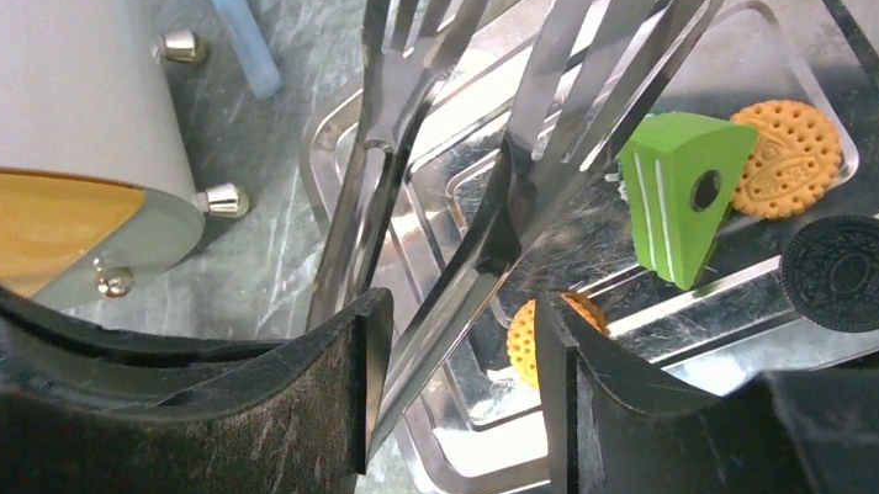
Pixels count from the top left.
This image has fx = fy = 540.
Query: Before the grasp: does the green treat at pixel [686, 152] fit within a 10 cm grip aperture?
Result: Yes.
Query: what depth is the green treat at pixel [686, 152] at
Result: 19.4 cm.
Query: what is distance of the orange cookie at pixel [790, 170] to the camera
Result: 21.3 cm.
